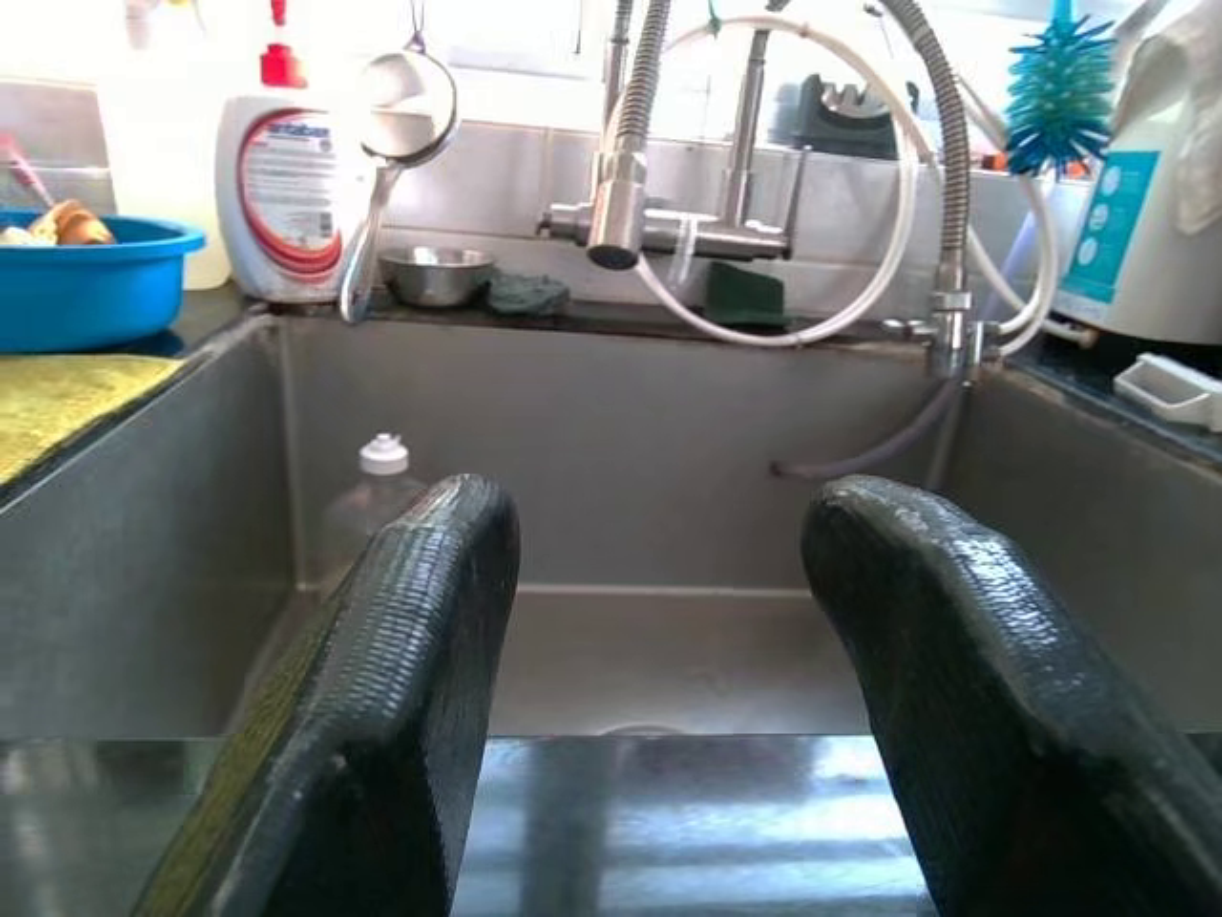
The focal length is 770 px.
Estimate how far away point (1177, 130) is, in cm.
48.4
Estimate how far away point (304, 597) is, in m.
0.57
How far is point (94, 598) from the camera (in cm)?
30.1
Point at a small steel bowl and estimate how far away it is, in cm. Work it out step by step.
Pixel: (440, 277)
Opposite edges: (382, 277), (491, 277)
Apparent size = 491 - 382 = 109 px
Actual size ~ 7.6 cm
Distance from the camera = focal length * actual size / apparent size = 770 * 7.6 / 109 = 53.7 cm
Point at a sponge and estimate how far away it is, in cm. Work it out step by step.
Pixel: (745, 297)
Opposite edges: (708, 293), (784, 296)
Apparent size = sqrt((784 - 708)**2 + (296 - 293)**2) = 76 px
Actual size ~ 6.1 cm
Distance from the camera = focal length * actual size / apparent size = 770 * 6.1 / 76 = 61.8 cm
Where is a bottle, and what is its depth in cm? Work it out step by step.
Pixel: (291, 167)
Opposite edges: (292, 48), (292, 302)
Apparent size = 302 - 48 = 254 px
Actual size ~ 16.1 cm
Distance from the camera = focal length * actual size / apparent size = 770 * 16.1 / 254 = 48.8 cm
